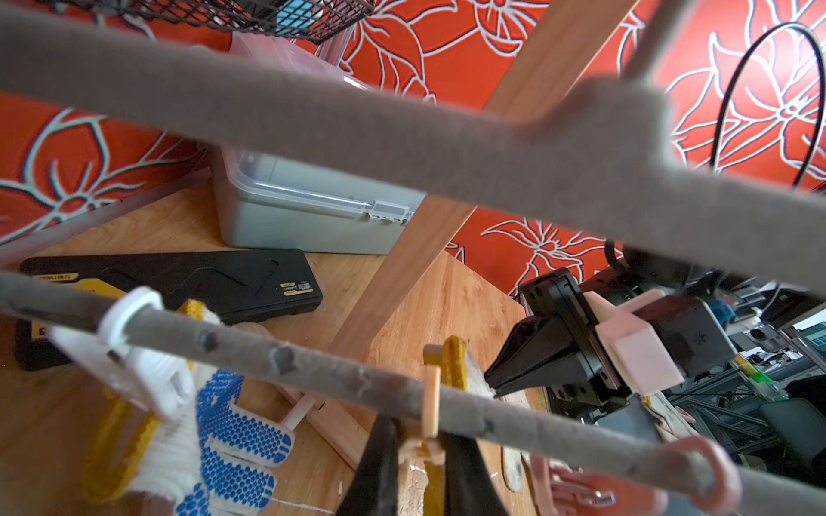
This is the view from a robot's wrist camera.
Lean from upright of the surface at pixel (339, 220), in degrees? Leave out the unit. 13
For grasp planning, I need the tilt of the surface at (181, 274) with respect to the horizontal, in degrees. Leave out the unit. 2
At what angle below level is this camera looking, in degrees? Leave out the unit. 32
